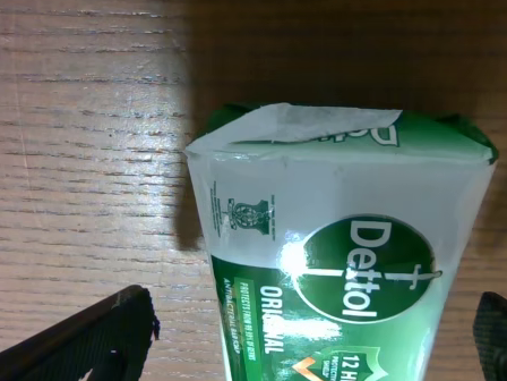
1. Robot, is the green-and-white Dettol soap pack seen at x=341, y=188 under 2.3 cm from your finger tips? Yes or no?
No
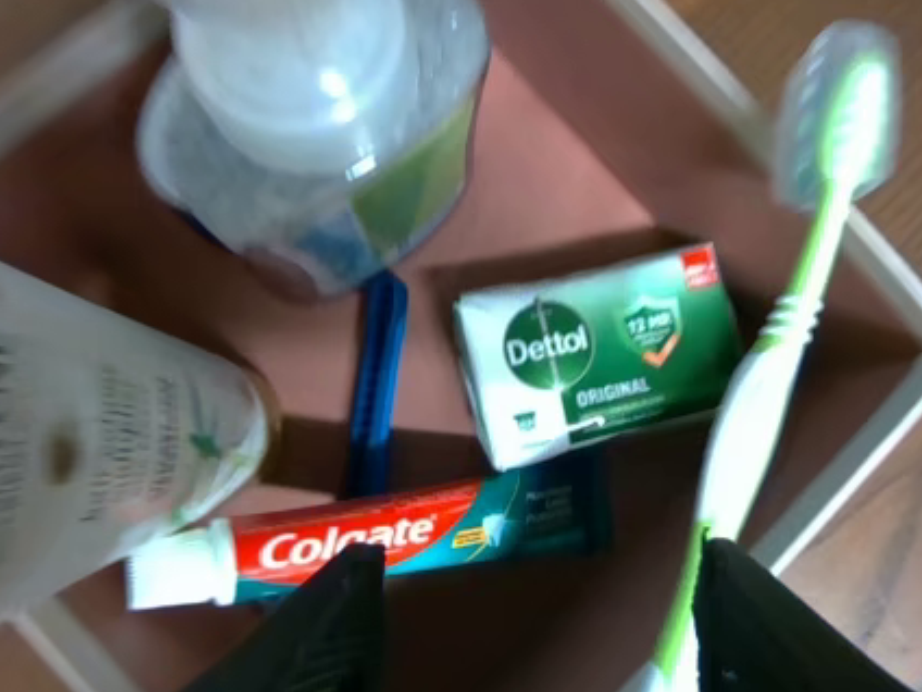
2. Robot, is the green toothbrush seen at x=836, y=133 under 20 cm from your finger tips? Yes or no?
Yes
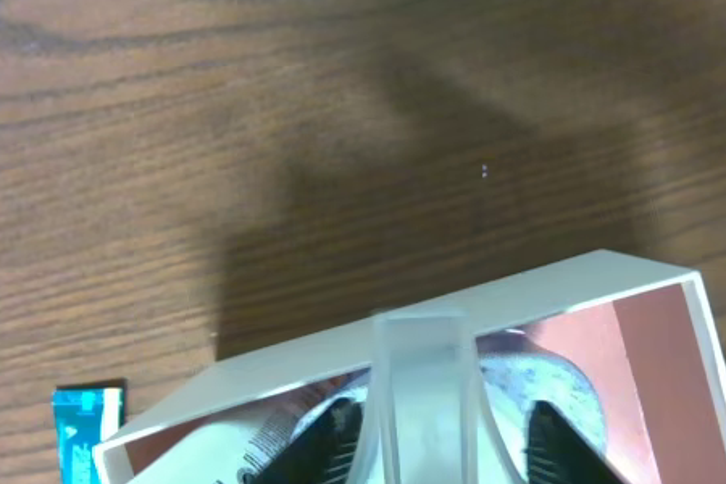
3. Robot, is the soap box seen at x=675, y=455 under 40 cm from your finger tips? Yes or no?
Yes
